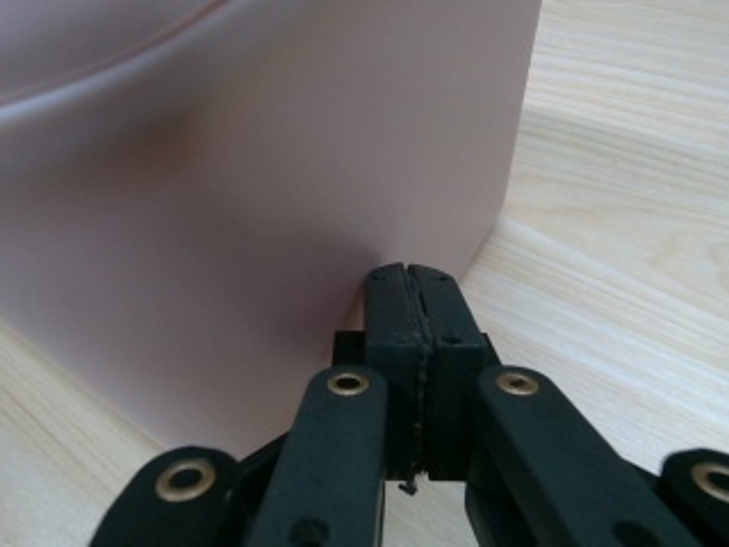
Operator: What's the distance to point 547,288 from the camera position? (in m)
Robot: 0.176 metres
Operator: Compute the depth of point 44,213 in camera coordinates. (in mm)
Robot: 55 millimetres
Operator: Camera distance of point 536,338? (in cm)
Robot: 16.4 centimetres
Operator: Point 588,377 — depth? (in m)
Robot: 0.154 metres
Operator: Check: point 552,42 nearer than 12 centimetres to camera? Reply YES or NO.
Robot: NO
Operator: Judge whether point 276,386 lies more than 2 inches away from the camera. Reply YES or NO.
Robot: YES
